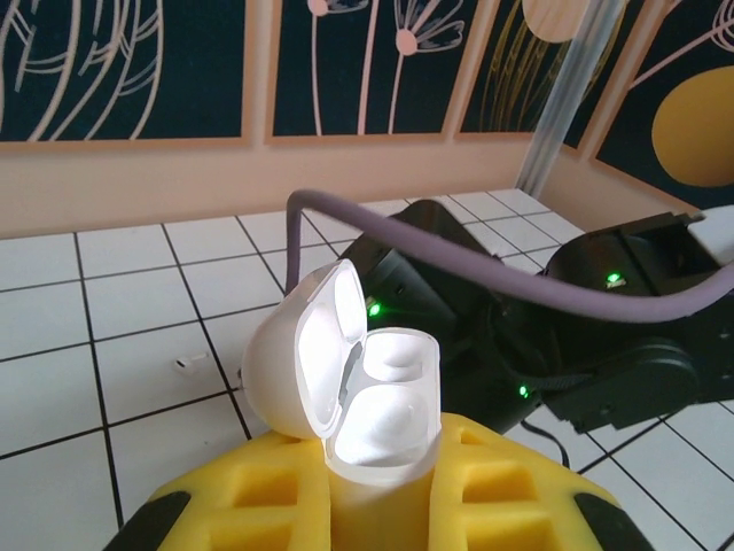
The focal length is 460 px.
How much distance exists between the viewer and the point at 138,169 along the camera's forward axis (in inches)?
21.73

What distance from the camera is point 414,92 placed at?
70.0 centimetres

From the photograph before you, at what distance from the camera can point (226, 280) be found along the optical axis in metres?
0.53

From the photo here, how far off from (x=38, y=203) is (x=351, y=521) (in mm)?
594

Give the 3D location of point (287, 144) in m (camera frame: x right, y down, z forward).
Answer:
(-0.109, -0.188, 0.638)

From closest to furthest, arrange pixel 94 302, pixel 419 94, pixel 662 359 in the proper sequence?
pixel 662 359
pixel 94 302
pixel 419 94

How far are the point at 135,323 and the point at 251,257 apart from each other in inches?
6.60

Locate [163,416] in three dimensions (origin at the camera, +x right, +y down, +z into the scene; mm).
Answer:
(-167, 115, 375)

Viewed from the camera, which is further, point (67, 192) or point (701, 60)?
point (701, 60)

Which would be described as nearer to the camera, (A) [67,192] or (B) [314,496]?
(B) [314,496]

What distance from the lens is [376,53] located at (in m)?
0.63

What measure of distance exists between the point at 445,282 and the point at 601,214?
795mm

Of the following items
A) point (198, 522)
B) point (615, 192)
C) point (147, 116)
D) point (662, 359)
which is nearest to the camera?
point (198, 522)

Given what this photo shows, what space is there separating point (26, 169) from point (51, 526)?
0.38 metres

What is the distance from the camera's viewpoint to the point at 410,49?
0.65 m

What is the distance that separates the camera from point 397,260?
190 mm

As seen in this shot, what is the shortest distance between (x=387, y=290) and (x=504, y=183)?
0.83 m

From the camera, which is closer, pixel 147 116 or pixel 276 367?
pixel 276 367

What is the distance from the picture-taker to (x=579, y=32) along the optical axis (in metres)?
0.81

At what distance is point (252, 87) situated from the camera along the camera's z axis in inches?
22.37

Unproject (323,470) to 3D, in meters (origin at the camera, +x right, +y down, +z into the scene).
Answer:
(-0.006, 0.029, 0.068)

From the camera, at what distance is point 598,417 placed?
0.19 metres

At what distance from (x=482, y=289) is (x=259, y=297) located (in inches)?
14.45
